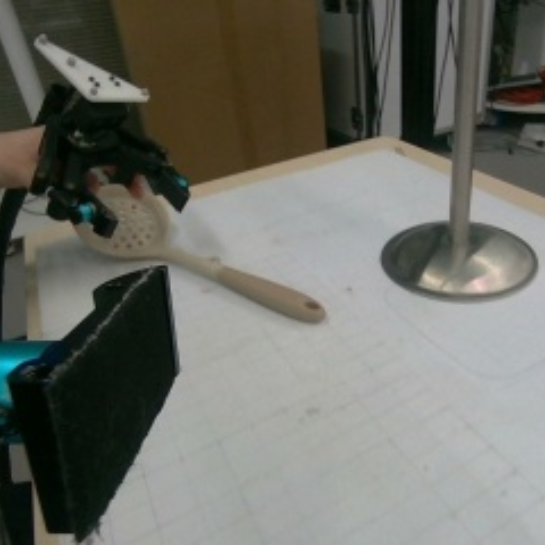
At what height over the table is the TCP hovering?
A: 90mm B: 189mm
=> B
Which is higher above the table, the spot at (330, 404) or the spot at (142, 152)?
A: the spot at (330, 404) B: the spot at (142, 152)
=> B
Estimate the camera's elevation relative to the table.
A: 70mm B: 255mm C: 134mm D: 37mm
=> B
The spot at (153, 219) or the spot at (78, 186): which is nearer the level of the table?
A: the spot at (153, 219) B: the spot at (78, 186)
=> A
